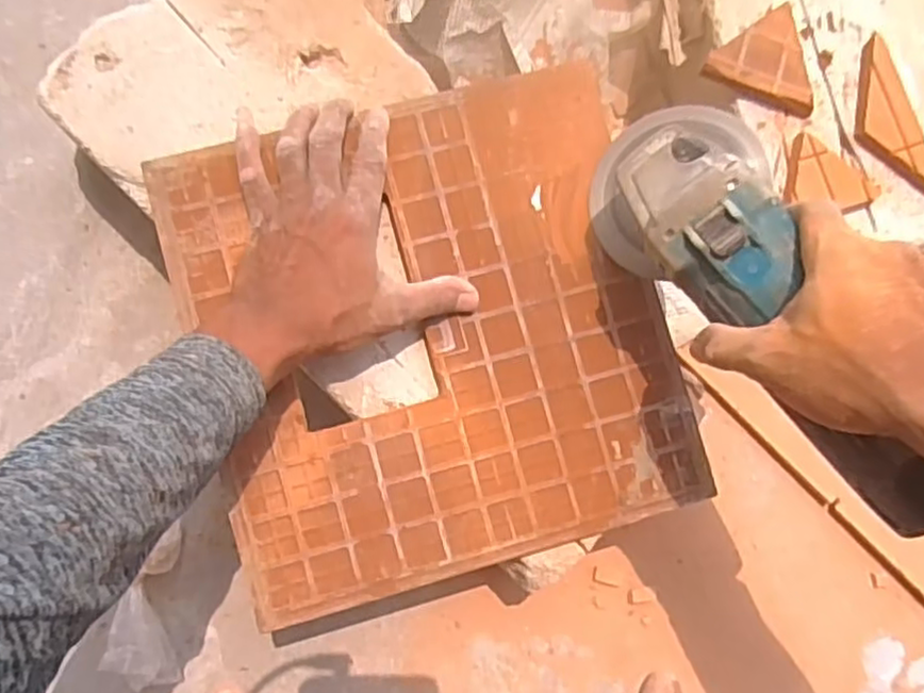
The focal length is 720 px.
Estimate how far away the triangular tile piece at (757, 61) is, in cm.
49.7
